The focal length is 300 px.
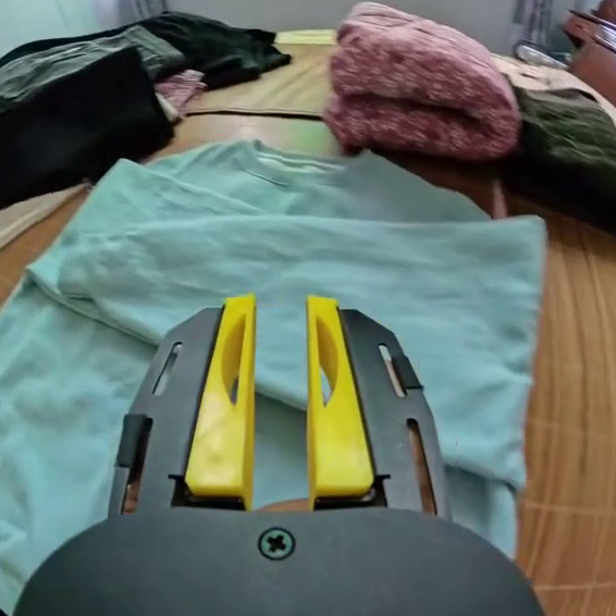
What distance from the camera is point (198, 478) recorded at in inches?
2.28

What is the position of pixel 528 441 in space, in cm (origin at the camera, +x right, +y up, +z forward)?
(19.7, -11.5, 21.4)

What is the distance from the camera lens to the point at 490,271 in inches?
10.88

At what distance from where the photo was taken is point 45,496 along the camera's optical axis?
180mm

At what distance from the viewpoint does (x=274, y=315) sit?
26.3 centimetres

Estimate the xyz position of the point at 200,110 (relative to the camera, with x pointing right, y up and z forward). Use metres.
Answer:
(-0.228, 0.439, 0.561)

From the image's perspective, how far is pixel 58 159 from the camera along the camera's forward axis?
1.380 ft

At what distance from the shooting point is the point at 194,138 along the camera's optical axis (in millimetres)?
494

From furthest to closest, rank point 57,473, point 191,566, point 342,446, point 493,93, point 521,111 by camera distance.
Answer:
point 521,111, point 493,93, point 57,473, point 342,446, point 191,566

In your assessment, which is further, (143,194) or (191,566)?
(143,194)

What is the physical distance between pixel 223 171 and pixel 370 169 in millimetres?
214

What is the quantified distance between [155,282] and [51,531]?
26.1 centimetres

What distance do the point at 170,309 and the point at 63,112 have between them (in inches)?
21.49

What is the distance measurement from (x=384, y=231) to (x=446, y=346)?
0.14 metres

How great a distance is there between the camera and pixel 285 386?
221 mm

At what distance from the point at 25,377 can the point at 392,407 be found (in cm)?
40.2

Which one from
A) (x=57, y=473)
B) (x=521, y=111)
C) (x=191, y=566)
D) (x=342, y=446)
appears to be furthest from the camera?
(x=521, y=111)

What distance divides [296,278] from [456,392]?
16.9cm

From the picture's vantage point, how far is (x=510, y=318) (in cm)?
25.0

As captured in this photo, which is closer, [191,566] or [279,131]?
[191,566]

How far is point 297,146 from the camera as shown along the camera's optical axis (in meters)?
0.45

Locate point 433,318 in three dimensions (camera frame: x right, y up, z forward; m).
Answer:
(0.114, -0.009, 0.263)

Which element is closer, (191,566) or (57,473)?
(191,566)
